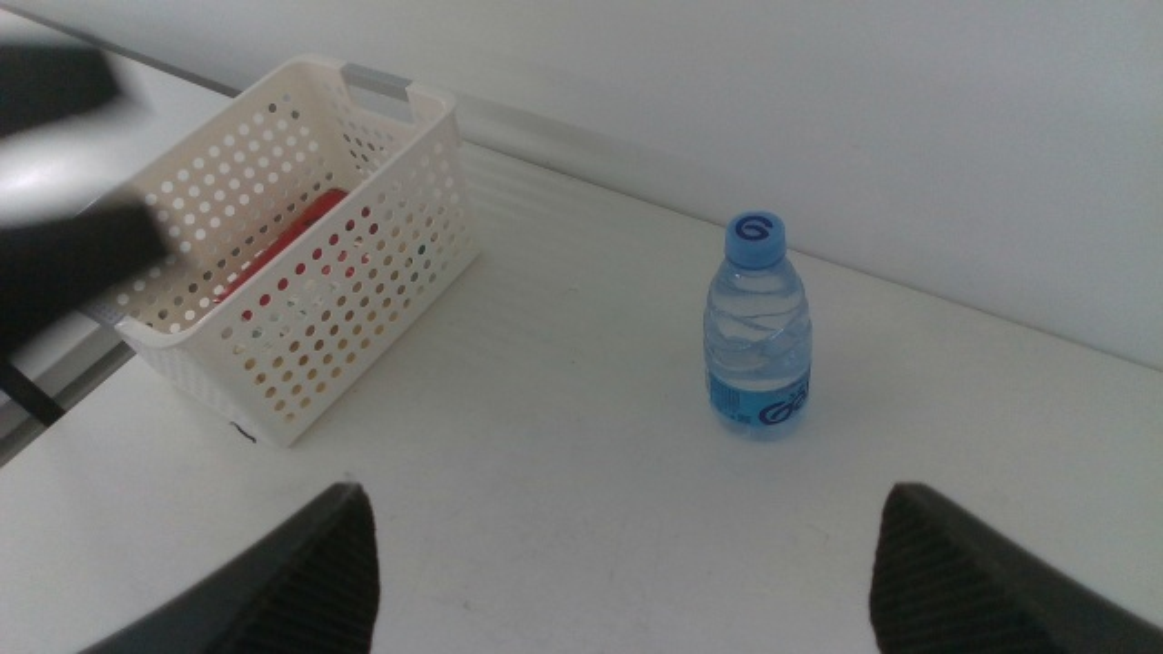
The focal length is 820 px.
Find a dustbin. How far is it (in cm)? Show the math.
Location: (366, 257)
Opposite edges: (193, 132), (399, 334)
Size in the image = sqrt((399 - 193)^2 + (334 - 132)^2) = 289 px
Actual size ≈ 21.7 cm
Depth = focal length * actual size / size in the image = 820 * 21.7 / 289 = 61.6 cm
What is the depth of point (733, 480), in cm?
52.3
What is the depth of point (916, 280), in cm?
60.2
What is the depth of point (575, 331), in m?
0.626
